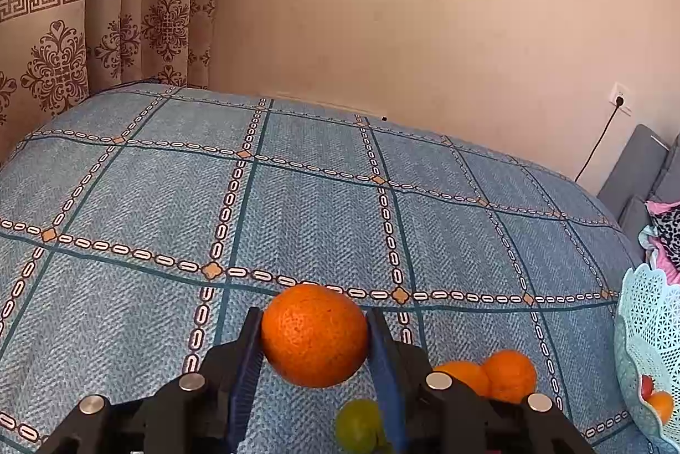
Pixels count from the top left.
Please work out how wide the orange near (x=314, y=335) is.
approx. 3.7 cm
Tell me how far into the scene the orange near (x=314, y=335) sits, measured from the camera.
approx. 10.2 cm
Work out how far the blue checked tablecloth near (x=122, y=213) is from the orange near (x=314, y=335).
approx. 19.2 cm
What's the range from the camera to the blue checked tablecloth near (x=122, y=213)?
approx. 22.4 cm
